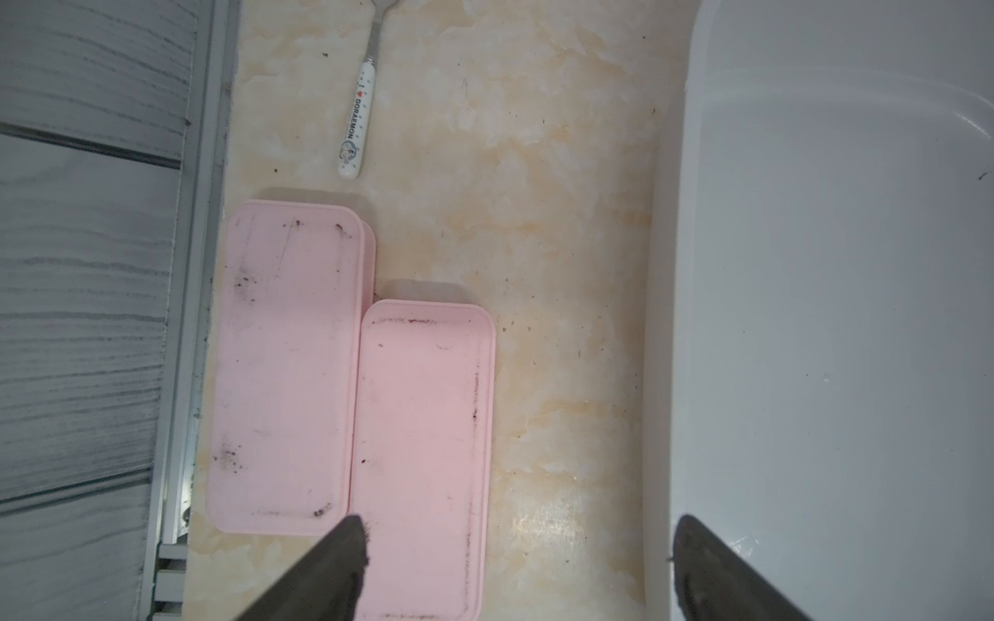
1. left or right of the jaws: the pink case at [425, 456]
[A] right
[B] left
B
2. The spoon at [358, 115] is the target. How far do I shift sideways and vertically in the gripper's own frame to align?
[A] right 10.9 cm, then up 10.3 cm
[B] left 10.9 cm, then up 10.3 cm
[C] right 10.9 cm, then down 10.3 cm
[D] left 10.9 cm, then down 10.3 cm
B
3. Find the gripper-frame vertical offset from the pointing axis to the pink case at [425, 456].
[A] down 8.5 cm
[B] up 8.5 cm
A
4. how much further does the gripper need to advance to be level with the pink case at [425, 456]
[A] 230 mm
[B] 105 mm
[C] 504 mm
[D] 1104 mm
B
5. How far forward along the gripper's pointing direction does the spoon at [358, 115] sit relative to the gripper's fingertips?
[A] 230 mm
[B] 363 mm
A
